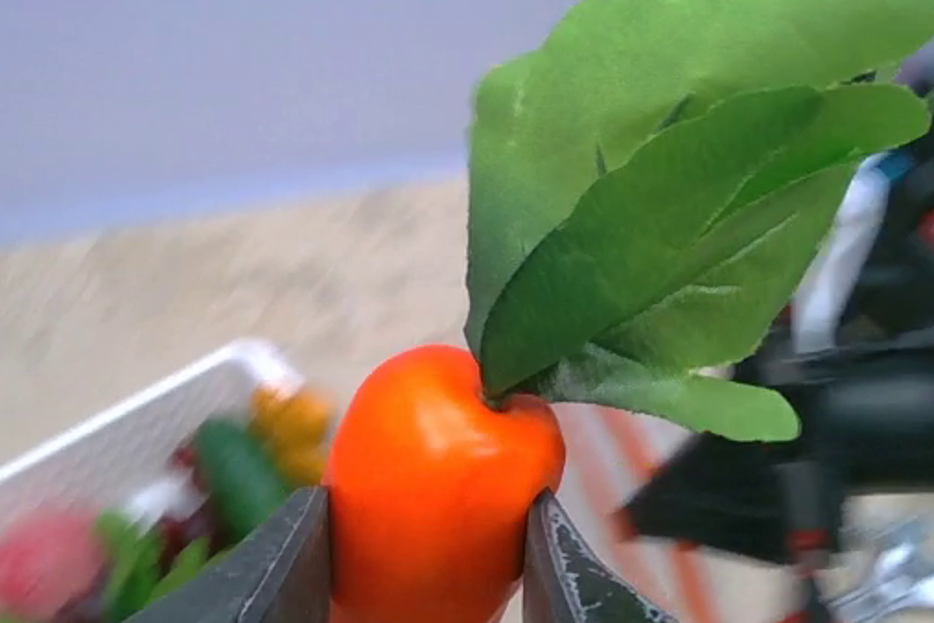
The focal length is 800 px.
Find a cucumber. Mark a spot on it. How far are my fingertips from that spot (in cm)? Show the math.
Where the fingertips would meet: at (431, 509), depth ≈ 14.8 cm
Cucumber: at (245, 483), depth ≈ 42.9 cm
Forward = object depth − fingertip depth = 42.9 − 14.8 = 28.1 cm
Right of the fingertips ≈ -11.4 cm
Down from the fingertips ≈ 3.3 cm
Straight-line distance = √(forward² + right² + down²) = √(28.1² + (-11.4)² + 3.3²) = 30.5 cm
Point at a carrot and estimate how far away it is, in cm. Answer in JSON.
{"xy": [441, 467], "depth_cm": 12.9}
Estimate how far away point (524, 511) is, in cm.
13.5
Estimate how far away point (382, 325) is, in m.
0.62
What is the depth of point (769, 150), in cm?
11.0
